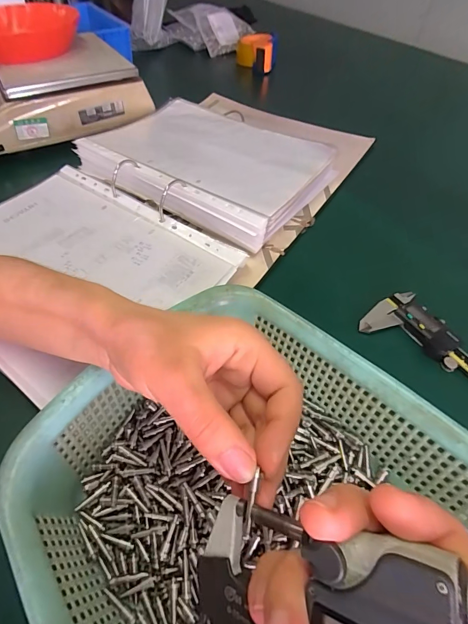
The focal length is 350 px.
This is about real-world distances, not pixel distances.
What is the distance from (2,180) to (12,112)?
11.1cm

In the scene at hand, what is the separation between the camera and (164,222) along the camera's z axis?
407mm

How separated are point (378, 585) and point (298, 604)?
2.8 centimetres

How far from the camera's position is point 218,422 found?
0.525 feet

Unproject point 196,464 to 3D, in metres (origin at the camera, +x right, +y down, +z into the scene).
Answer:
(-0.029, 0.106, 0.265)

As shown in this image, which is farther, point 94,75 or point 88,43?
point 88,43

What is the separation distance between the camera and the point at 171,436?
0.28 meters

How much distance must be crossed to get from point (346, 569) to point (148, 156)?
459 millimetres

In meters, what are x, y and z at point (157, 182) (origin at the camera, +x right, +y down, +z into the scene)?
(-0.098, -0.167, 0.426)

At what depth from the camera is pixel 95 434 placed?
26.1 centimetres

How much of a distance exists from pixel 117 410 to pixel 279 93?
3.983 ft

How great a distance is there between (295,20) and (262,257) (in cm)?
102.6

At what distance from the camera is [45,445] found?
21.8 cm

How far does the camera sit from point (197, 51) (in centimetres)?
85.1

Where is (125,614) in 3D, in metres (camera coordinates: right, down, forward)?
(-0.065, 0.173, 0.224)

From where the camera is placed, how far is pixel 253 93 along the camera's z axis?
0.83 m

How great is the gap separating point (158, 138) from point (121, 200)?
14.2 cm

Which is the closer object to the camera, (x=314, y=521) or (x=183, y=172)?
(x=314, y=521)

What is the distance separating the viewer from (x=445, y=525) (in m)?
0.13

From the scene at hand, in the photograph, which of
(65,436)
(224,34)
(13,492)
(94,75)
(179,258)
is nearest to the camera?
(13,492)

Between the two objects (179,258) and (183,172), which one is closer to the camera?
(179,258)

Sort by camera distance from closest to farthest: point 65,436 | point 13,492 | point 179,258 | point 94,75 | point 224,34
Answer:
point 13,492, point 65,436, point 179,258, point 94,75, point 224,34

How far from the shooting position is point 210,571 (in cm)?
16.3
